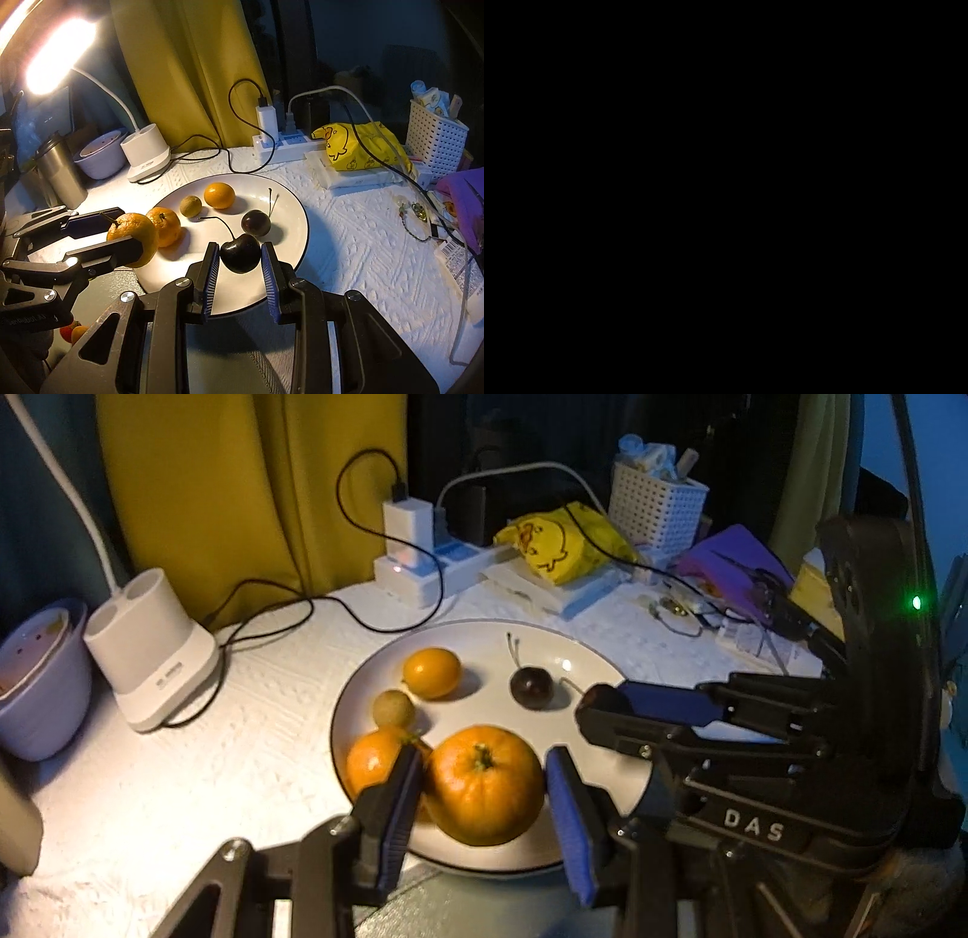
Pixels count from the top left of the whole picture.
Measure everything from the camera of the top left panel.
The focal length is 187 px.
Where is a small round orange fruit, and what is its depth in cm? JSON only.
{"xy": [219, 195], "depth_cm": 21.2}
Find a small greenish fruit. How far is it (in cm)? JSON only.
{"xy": [190, 206], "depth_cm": 21.2}
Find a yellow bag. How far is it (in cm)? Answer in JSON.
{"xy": [347, 151], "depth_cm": 20.0}
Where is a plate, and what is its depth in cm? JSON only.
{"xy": [289, 212], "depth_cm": 18.7}
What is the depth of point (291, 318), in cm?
6.6
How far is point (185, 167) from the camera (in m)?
0.339
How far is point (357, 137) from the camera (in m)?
0.185
